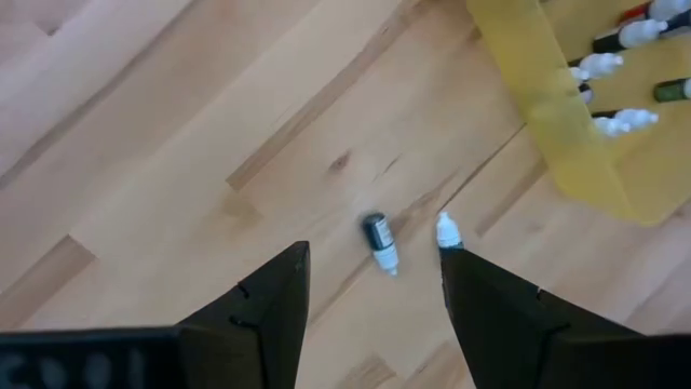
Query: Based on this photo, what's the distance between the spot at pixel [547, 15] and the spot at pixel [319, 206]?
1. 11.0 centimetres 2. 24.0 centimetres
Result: 2
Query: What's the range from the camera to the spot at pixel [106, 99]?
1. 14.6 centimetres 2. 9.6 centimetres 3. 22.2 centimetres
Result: 3
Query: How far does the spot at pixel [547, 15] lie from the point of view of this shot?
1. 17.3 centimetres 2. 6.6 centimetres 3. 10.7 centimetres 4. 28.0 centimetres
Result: 4
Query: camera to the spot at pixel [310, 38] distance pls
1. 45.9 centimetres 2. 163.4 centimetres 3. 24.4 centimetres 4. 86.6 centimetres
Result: 3
